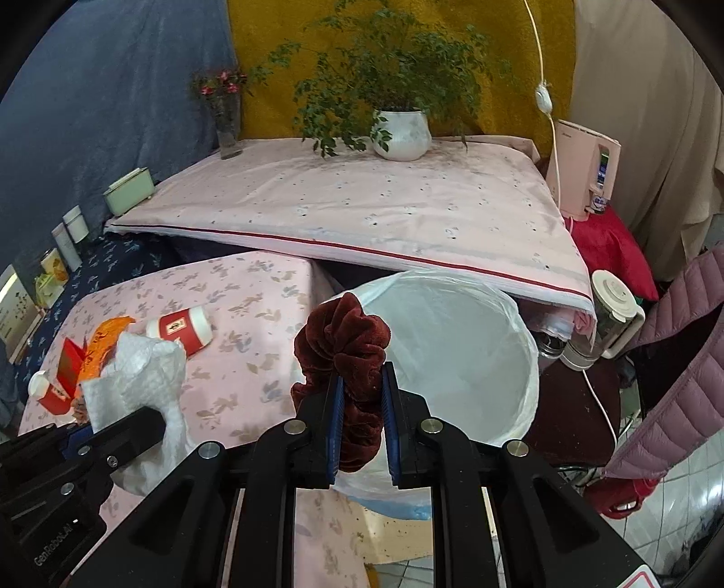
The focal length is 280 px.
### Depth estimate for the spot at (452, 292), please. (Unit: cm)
34.8 centimeters

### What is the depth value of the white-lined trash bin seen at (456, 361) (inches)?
15.9 inches

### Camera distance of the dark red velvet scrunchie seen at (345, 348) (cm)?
12.2 centimeters

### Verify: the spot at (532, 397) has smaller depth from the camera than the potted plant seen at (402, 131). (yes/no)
yes

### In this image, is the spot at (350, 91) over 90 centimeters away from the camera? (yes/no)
no

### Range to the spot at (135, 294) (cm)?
41.0 centimeters

